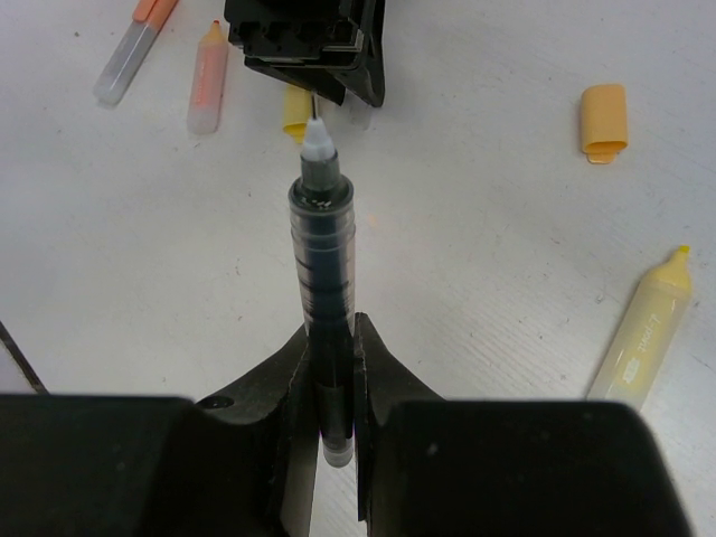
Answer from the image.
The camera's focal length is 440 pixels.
Farther one, the orange-capped marker at x=150, y=16 or the yellow cap at x=605, y=131?
A: the orange-capped marker
B: the yellow cap
A
Along whichever side is longest, how long is the yellow cap at x=605, y=131?
A: 2 inches
B: 4 inches
A
Taking depth into account, what's the distance between the orange marker at x=213, y=53 and the orange-capped marker at x=150, y=16?
A: 12 inches
B: 5 inches
C: 3 inches
D: 8 inches
C
